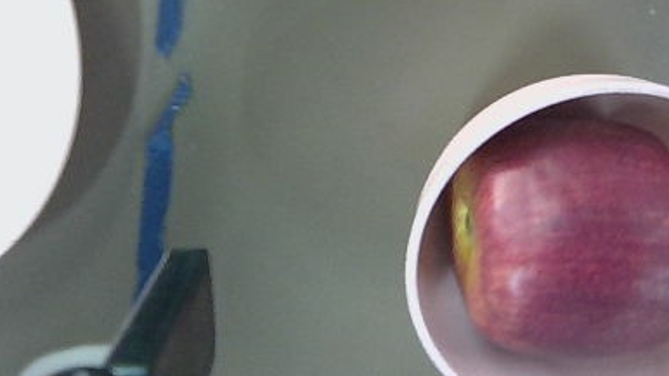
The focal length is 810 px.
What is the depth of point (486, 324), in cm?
23.7
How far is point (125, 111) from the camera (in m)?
0.275
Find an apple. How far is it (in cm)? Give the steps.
Position in the image: (571, 207)
Edge pixels: (574, 118), (574, 352)
Size in pixels = 352 − 118 = 234 px
Real size ≈ 6.7 cm
Depth = focal length × real size ÷ size in pixels = 810 × 6.7 ÷ 234 = 23.2 cm
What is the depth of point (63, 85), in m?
0.247
